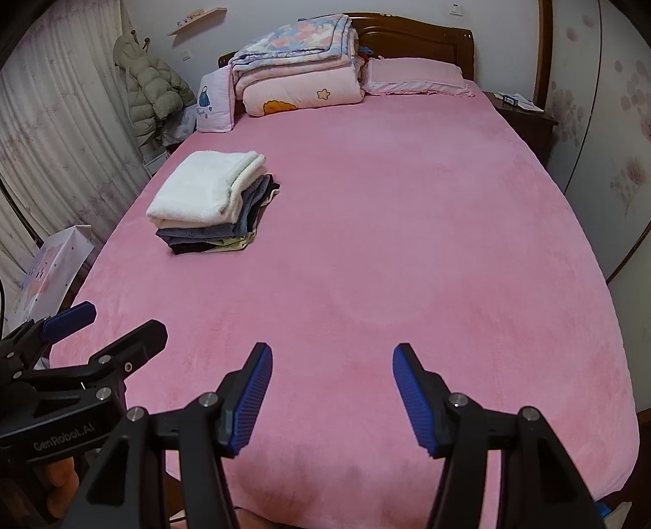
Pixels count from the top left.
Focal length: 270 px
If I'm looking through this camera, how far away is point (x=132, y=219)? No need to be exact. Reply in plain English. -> Its depth is about 890 millimeters.
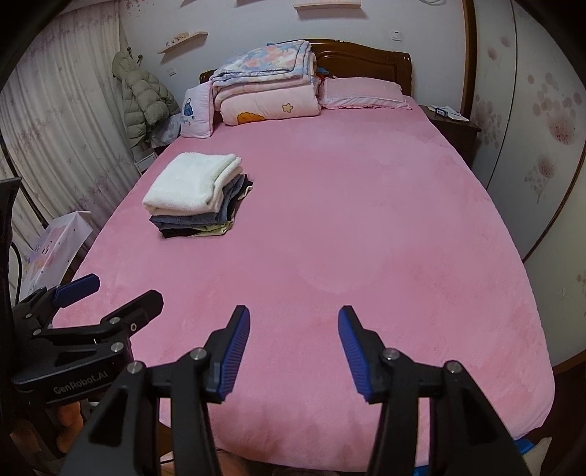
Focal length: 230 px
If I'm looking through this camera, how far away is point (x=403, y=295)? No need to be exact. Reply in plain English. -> Its depth is about 429 millimeters.
